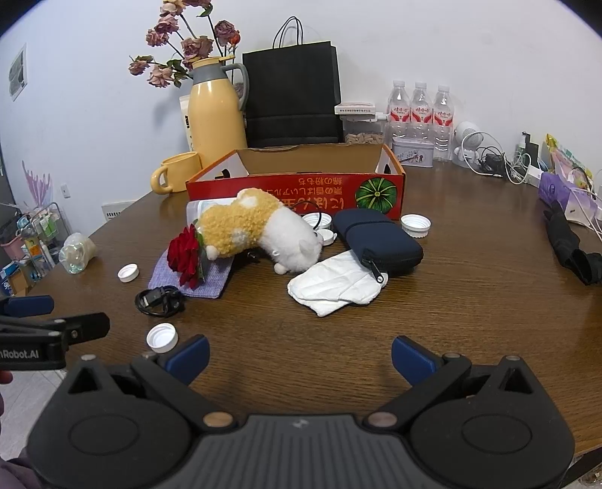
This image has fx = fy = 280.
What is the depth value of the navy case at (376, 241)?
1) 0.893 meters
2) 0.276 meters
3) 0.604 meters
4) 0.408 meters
2)
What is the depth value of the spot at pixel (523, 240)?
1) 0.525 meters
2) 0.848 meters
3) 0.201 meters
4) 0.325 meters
4)
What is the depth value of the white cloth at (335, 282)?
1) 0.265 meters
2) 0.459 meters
1)
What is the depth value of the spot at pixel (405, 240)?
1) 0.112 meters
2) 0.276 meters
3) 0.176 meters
2)
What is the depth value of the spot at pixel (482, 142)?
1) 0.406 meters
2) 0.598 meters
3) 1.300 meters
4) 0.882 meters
2)
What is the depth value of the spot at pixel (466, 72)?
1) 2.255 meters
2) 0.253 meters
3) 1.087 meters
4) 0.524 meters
4)
